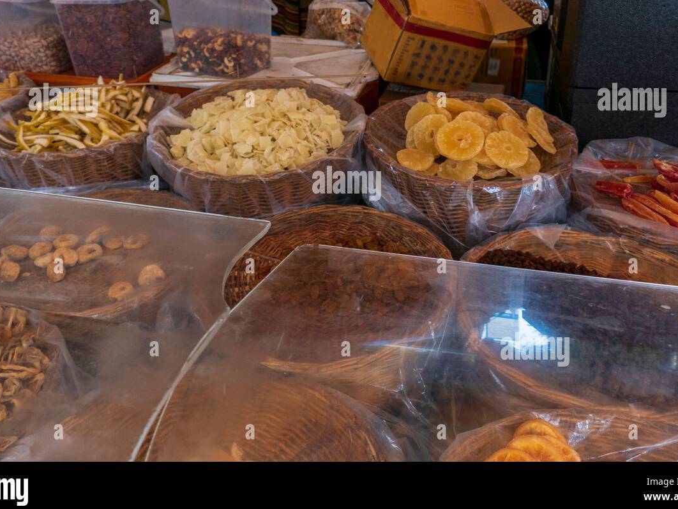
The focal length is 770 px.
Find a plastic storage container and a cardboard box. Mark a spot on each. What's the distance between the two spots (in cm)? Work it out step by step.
Plastic storage container: pixel (112, 30), depth ≈ 193.4 cm
Cardboard box: pixel (431, 21), depth ≈ 186.9 cm
Difference in the image plane ≈ 79.8 cm
Depth difference = 193.4 − 186.9 = 6.5 cm
Straight-line distance = √(difference in the image plane² + depth difference²) = √(79.8² + 6.5²) = 80.1 cm
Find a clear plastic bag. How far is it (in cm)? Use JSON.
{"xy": [337, 19], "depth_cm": 231.9}
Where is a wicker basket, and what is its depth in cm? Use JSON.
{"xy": [599, 440], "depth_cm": 109.8}
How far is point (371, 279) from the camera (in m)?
1.22
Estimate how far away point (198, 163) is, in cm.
161.1
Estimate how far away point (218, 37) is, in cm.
198.1
